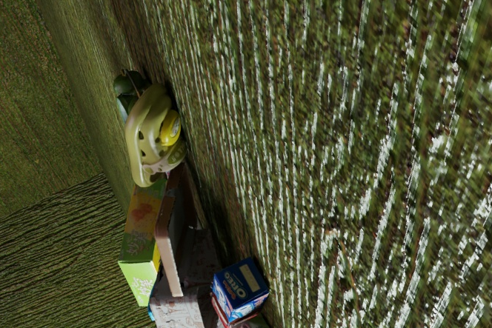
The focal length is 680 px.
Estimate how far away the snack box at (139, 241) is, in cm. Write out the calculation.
Opposite edges: (157, 179), (146, 308)
Physical size ≈ 25.5 cm
Size in pixels = sqrt((157 - 146)^2 + (308 - 179)^2) = 129 px
Depth = focal length * physical size / size in pixels = 680 * 25.5 / 129 = 134.4 cm
